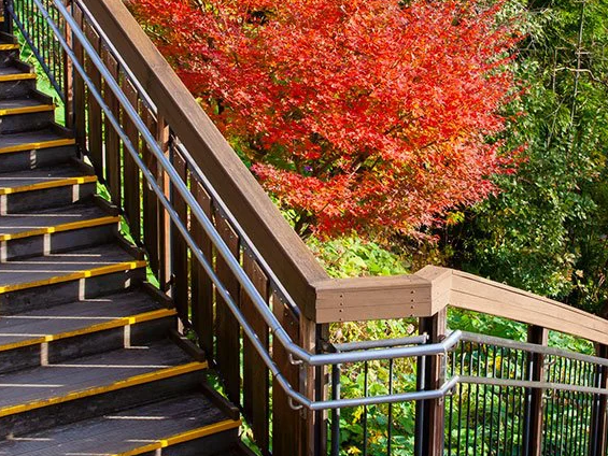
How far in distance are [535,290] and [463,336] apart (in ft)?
27.7

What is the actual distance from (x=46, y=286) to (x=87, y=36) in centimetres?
176

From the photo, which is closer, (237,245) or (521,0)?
(237,245)

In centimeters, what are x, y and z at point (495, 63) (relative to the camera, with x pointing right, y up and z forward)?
(199, 170, 1064)

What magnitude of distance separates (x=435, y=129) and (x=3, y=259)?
12.0 feet

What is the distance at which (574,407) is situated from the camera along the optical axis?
7.21 metres

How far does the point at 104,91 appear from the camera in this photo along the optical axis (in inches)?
241

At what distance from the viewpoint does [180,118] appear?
514cm

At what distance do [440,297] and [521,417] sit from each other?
2286 millimetres

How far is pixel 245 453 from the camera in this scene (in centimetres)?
485

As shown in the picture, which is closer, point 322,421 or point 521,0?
point 322,421

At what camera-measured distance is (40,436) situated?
476 cm

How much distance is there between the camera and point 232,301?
15.9 ft

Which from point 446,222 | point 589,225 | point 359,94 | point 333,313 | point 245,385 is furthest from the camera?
point 589,225

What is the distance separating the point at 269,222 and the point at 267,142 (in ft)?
10.9

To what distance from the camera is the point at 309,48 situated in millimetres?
7486

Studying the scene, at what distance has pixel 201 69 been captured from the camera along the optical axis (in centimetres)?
762

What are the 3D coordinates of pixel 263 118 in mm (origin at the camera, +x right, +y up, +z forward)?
(-295, 795, 7527)

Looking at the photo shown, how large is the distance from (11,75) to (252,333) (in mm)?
3146

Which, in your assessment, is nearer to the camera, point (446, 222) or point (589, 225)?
point (446, 222)

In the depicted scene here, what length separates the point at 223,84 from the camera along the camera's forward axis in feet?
24.8

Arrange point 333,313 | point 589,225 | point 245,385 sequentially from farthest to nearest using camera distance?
point 589,225
point 245,385
point 333,313

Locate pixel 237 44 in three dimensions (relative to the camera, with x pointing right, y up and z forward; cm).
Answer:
(-49, 135, 760)
